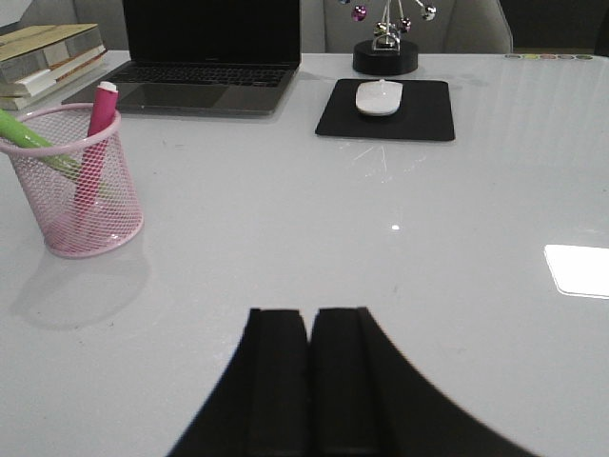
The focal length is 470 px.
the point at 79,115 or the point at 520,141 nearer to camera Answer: The point at 79,115.
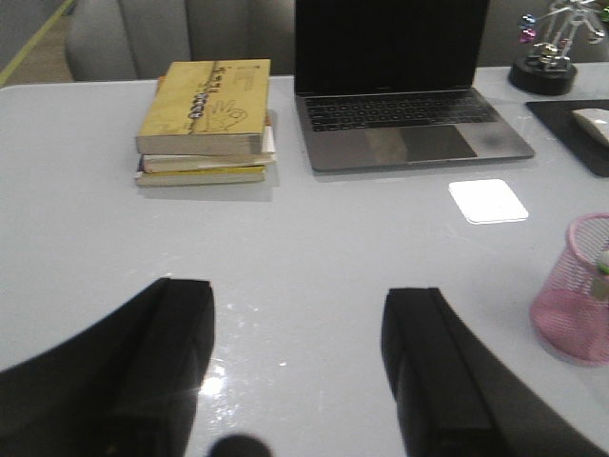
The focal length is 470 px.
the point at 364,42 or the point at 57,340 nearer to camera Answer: The point at 57,340.
